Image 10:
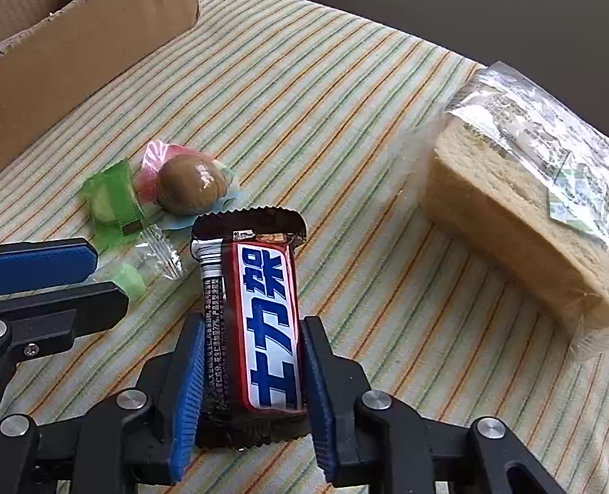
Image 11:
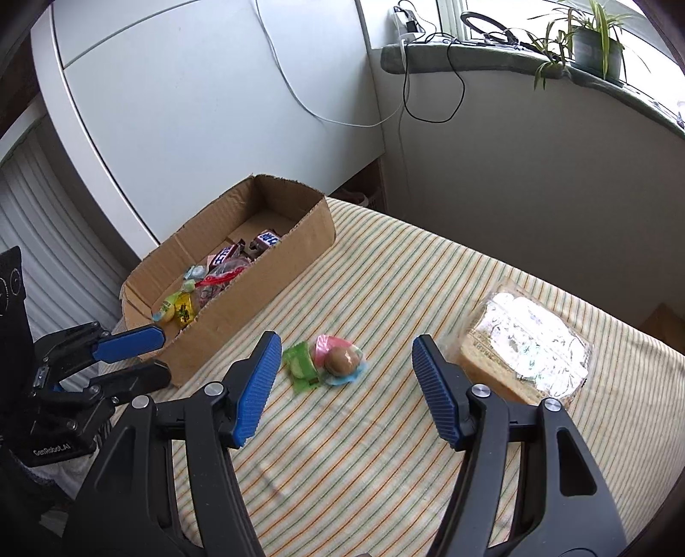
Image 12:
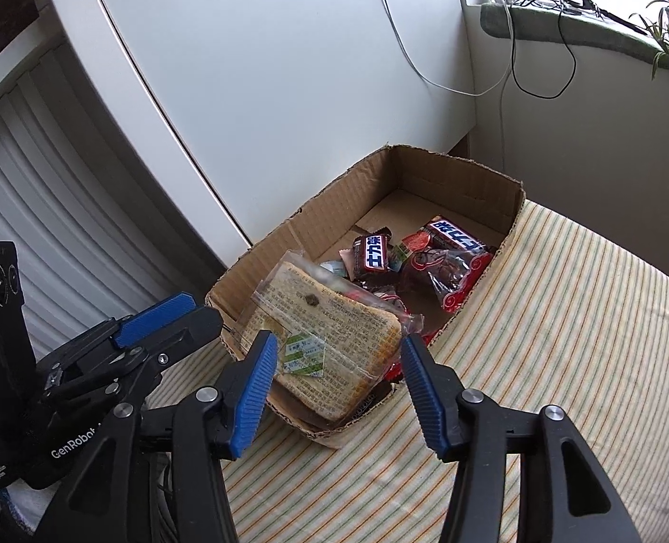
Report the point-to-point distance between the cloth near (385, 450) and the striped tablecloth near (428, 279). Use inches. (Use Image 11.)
approx. 6.4 inches
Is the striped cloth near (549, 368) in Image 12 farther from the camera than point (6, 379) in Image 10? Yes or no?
yes
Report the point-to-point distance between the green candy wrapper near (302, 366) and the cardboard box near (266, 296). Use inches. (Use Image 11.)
approx. 3.4 inches
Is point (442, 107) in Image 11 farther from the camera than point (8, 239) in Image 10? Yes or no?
yes
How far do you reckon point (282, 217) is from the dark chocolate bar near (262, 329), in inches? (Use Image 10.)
approx. 1.6 inches
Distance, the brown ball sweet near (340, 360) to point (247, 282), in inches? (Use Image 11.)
approx. 4.2 inches
